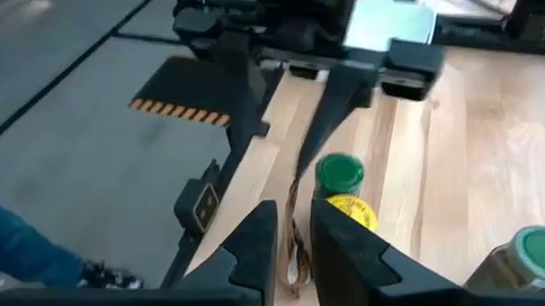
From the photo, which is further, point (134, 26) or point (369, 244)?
point (134, 26)

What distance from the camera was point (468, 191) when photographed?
1.434 feet

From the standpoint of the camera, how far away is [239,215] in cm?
43.7

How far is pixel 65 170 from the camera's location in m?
1.584

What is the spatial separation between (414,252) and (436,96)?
0.863ft

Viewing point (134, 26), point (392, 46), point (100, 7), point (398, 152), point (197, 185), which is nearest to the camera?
point (392, 46)

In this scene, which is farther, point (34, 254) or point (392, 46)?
point (34, 254)

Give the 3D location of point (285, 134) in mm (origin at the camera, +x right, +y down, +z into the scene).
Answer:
(18, -26, 520)

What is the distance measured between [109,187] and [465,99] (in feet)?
4.536

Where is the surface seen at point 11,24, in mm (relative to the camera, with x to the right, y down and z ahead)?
(-1907, -943, 2558)

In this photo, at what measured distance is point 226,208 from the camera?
445mm

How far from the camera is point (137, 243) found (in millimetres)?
1323

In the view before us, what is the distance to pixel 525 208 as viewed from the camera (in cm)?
41.7

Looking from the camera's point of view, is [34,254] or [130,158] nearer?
[34,254]

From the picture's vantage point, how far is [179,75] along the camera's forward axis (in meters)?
1.977

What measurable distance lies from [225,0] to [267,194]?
486 mm

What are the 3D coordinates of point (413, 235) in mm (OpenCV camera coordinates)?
(154, 90, 405)

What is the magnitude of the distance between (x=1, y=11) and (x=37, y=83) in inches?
48.39

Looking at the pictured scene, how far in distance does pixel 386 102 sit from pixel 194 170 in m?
1.115

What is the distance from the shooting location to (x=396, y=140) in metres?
0.498

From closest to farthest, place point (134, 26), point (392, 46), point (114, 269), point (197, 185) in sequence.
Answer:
point (392, 46), point (197, 185), point (114, 269), point (134, 26)

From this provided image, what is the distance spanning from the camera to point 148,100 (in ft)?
6.096

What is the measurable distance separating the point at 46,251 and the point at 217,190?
0.830 metres
